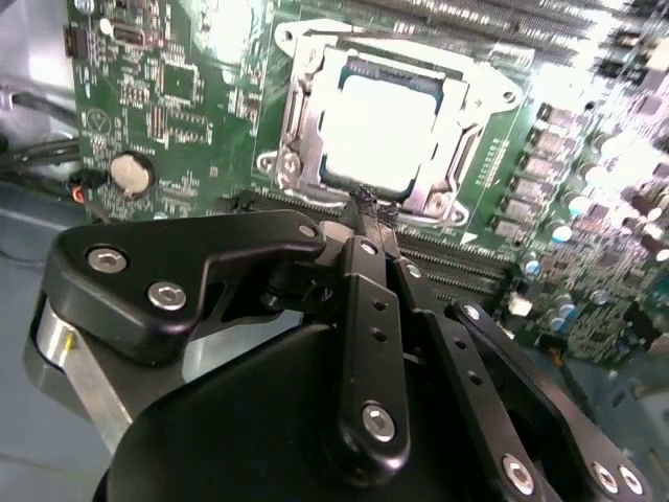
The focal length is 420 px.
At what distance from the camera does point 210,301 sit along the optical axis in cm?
9.4

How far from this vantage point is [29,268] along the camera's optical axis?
0.194m

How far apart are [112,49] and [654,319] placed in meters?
0.279

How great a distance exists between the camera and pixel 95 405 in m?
0.068

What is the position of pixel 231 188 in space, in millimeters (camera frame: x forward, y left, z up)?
(206, 50, 30)

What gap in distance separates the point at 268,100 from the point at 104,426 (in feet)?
0.490

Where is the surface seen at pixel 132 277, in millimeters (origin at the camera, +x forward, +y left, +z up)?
(72, 35, -5)

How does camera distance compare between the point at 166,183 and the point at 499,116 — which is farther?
the point at 166,183

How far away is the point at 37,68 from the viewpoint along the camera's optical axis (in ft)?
0.676

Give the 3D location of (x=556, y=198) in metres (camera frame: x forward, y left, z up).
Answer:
(0.185, -0.100, 0.023)

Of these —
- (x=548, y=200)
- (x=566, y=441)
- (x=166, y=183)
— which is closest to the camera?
(x=566, y=441)

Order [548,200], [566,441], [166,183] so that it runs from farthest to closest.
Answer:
1. [166,183]
2. [548,200]
3. [566,441]

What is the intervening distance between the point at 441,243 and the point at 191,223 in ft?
0.458

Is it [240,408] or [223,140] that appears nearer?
[240,408]

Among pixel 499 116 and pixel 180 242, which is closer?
pixel 180 242

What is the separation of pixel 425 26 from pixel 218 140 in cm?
10.3

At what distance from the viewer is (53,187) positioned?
24.0 cm

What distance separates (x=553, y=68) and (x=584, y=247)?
8.4cm

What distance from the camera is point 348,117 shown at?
17.4 cm

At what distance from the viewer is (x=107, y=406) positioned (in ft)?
0.215

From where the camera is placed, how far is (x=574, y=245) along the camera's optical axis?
195 millimetres

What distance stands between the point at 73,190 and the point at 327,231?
0.464 ft

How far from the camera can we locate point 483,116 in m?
0.170
